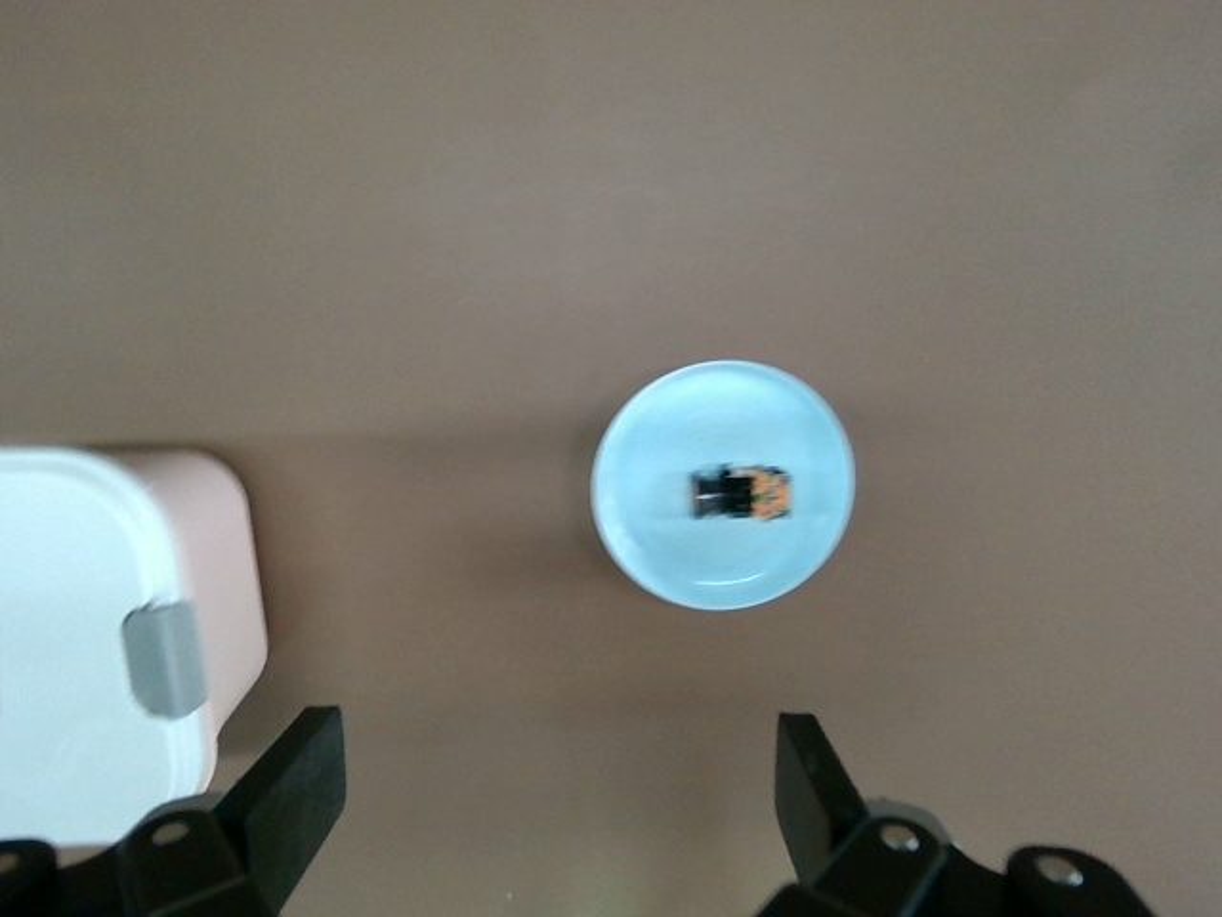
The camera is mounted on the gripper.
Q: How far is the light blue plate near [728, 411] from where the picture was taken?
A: 53.3 centimeters
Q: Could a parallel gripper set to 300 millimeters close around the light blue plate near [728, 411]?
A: Yes
